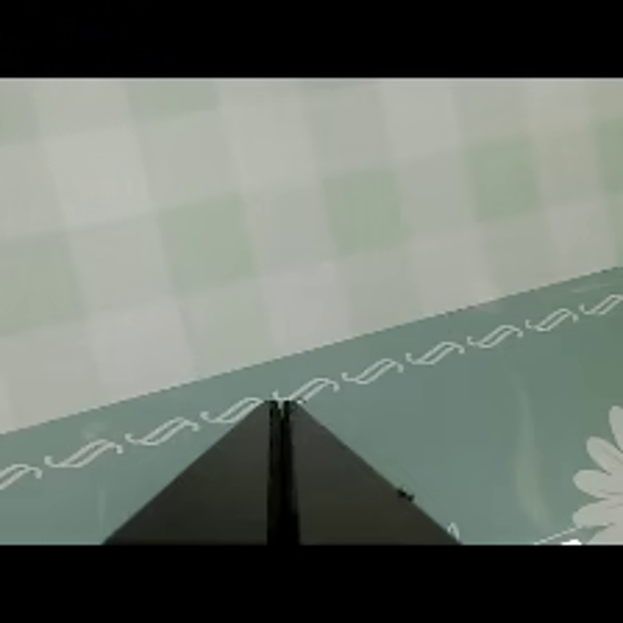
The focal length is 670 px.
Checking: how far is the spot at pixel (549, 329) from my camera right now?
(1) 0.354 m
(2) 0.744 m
1
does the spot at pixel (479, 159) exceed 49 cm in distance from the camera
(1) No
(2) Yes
1
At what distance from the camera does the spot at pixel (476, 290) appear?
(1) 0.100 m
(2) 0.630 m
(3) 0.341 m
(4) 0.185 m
3
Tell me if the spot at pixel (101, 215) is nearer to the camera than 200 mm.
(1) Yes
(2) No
2
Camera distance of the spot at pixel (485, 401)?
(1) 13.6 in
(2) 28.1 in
1
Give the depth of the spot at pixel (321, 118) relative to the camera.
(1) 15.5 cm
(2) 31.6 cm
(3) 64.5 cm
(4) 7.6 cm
2
